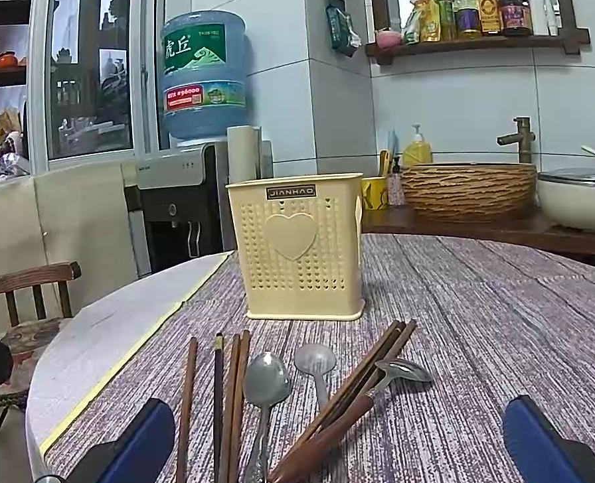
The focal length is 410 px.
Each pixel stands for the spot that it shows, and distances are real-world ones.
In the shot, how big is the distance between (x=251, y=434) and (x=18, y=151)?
1.19 metres

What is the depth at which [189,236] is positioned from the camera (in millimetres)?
1136

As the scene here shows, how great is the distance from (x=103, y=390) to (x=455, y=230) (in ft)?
2.63

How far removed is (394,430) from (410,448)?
0.072ft

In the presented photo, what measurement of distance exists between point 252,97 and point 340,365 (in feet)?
3.55

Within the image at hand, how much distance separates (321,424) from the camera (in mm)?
254

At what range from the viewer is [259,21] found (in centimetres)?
116.8

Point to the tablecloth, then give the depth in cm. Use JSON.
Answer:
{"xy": [470, 320], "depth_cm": 39.6}

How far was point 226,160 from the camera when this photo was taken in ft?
3.51

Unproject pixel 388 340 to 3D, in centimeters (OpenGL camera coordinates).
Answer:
(8.4, -9.2, -36.7)

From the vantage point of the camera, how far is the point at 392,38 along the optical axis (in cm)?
124.3

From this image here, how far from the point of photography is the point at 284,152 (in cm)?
121.7

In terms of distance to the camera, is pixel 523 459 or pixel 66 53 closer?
pixel 523 459

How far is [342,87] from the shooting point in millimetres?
1255

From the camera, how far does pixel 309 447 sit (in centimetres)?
21.8

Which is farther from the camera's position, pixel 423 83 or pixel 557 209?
pixel 423 83

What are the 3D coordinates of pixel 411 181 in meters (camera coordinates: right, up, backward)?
(0.289, 0.158, -1.017)
